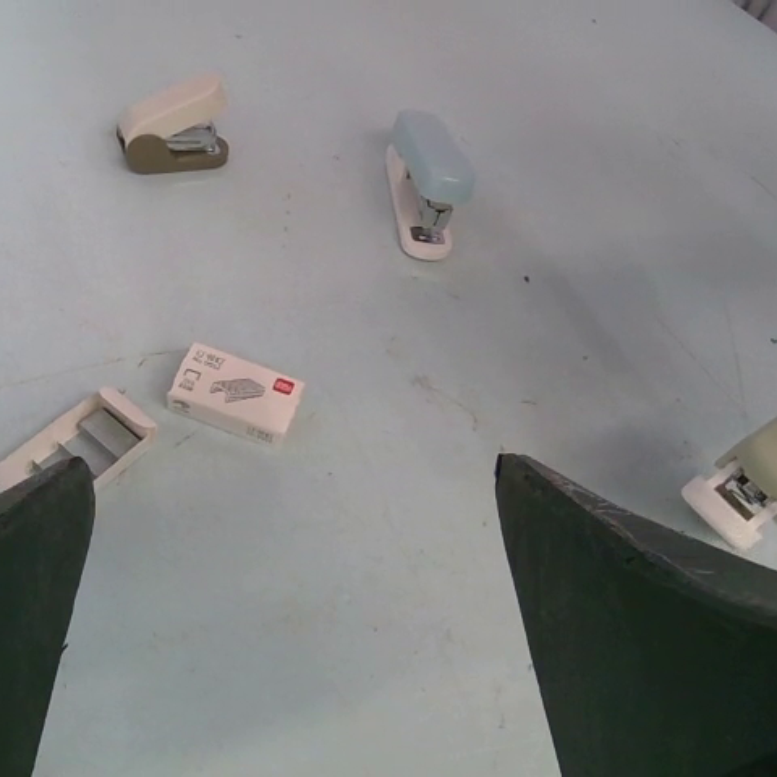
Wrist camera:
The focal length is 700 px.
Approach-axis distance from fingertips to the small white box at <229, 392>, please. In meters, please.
0.112
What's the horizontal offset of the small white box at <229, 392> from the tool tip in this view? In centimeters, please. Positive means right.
-3.0
